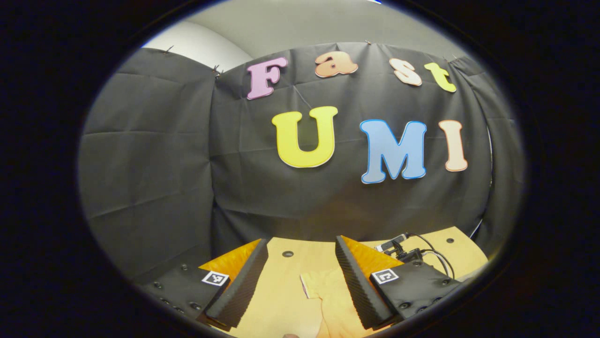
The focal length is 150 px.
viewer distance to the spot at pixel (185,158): 70 centimeters
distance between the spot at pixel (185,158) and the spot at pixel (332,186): 84 centimeters
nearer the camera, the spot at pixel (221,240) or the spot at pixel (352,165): the spot at pixel (352,165)
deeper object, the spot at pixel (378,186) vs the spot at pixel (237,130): the spot at pixel (237,130)
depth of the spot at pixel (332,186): 70 centimeters
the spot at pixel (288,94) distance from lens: 73 centimeters
